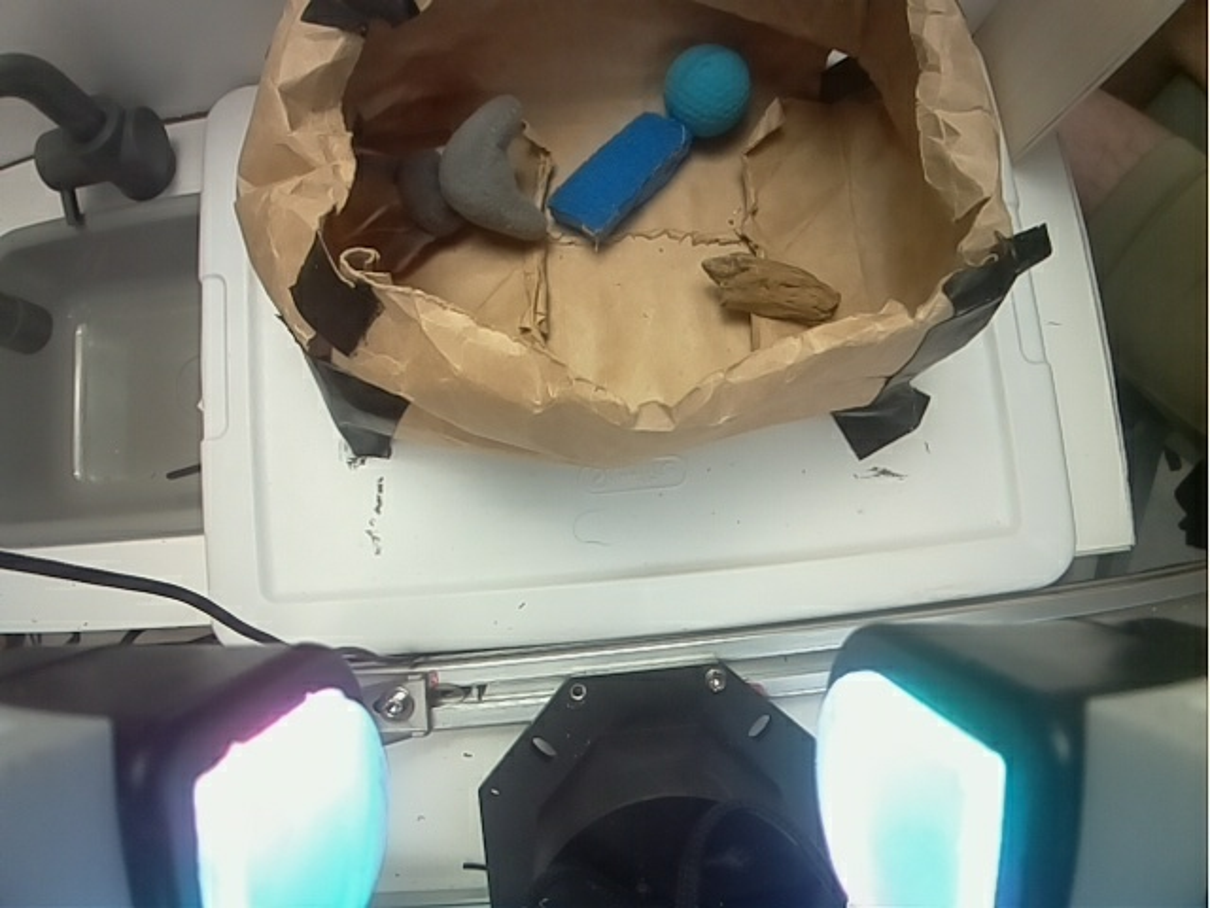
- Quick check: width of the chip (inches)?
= 1.0
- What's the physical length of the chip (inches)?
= 2.4
